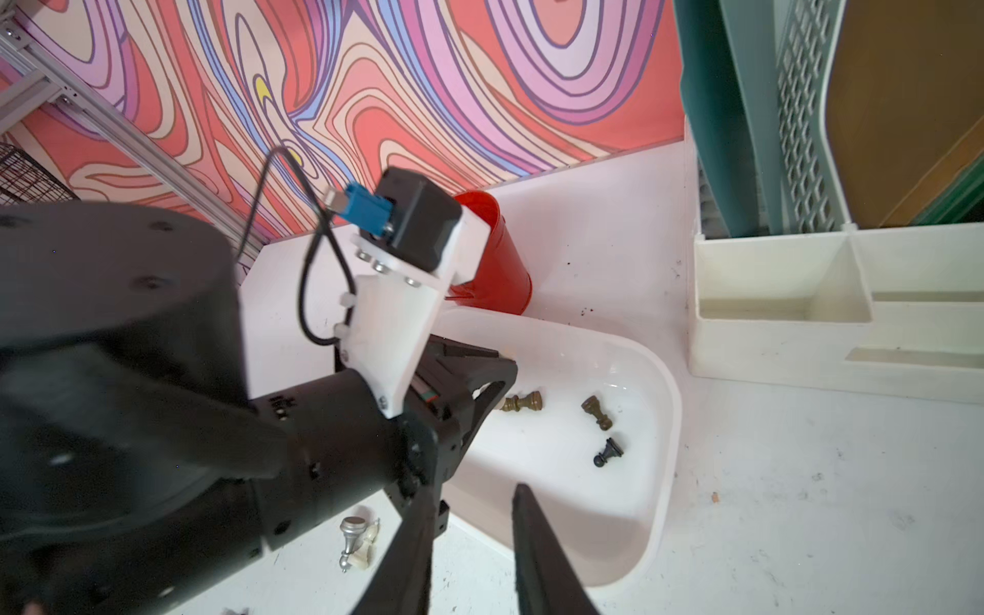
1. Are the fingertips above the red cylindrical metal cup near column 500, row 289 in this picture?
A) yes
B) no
B
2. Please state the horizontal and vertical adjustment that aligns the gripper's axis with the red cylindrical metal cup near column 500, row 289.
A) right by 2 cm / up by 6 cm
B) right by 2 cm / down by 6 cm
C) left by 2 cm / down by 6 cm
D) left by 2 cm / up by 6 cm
B
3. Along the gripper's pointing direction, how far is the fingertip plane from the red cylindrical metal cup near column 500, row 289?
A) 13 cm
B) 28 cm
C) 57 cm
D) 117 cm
B
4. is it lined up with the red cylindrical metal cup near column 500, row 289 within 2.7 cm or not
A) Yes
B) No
B
